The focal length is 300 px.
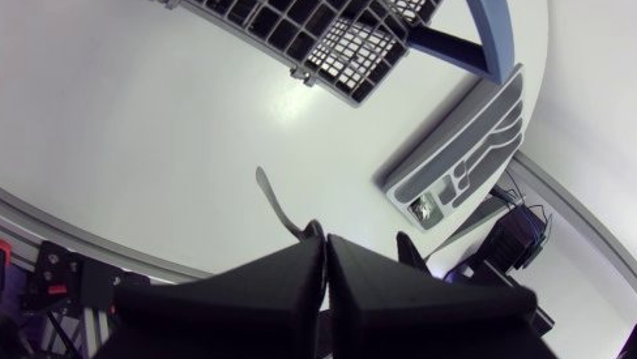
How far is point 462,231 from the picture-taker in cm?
101.7

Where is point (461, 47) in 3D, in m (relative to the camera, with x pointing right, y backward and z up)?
(0.090, -0.158, 0.083)

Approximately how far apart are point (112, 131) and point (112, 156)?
30mm

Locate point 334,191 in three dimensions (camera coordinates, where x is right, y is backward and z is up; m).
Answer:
(0.025, -0.462, -0.018)

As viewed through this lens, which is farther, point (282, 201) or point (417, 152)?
point (417, 152)

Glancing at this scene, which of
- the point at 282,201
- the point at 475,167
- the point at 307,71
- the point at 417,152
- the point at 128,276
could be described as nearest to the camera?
the point at 307,71

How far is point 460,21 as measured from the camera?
362mm

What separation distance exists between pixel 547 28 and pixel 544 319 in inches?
41.46

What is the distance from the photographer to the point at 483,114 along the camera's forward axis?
509 millimetres

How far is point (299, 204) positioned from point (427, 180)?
0.249 metres

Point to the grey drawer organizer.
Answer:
(465, 159)

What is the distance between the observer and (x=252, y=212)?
404mm

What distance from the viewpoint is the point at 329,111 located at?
14.20 inches

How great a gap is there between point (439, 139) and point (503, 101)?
0.631ft

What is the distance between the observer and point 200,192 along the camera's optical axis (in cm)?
34.2

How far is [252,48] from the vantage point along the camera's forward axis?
266 millimetres

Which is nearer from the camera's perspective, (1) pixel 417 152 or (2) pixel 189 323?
(2) pixel 189 323

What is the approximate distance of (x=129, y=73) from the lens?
21.9 cm
